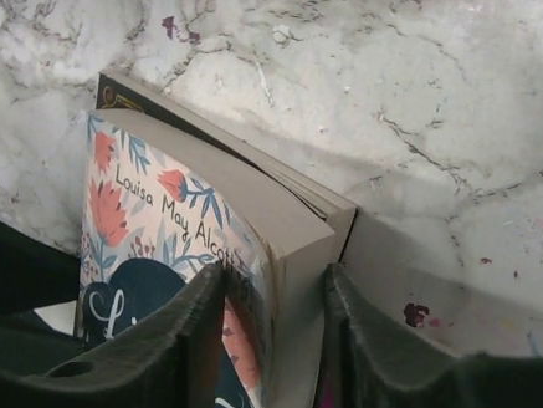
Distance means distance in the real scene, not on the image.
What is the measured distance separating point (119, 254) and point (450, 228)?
12.7 centimetres

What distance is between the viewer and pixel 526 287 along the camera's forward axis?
130 mm

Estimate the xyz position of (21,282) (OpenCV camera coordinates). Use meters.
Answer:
(-0.124, 0.039, 0.246)

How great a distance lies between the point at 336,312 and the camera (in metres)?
0.11

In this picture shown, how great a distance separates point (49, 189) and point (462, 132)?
0.26m

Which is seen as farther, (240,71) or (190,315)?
(240,71)

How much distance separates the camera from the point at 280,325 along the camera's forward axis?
0.446ft

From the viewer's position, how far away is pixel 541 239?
126mm

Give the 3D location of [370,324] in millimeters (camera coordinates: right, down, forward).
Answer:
(19, 23, 94)

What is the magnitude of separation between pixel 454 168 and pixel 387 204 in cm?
2.5

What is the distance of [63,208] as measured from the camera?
0.30 meters

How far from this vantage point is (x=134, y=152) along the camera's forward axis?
18.0 centimetres

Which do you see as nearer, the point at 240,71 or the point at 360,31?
the point at 360,31

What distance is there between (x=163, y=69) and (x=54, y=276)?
11.7 cm

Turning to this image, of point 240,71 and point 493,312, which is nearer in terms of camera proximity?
point 493,312

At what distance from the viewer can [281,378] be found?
14.2cm

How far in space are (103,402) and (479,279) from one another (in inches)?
4.51

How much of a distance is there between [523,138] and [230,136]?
10.7 centimetres

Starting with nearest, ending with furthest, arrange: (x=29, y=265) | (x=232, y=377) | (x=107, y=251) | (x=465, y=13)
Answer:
(x=465, y=13)
(x=232, y=377)
(x=107, y=251)
(x=29, y=265)

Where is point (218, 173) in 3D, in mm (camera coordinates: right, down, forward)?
(-17, -10, 160)

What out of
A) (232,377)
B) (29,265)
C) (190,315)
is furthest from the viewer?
(29,265)

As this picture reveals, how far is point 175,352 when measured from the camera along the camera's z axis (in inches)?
3.44

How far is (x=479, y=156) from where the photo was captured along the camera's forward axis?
133mm
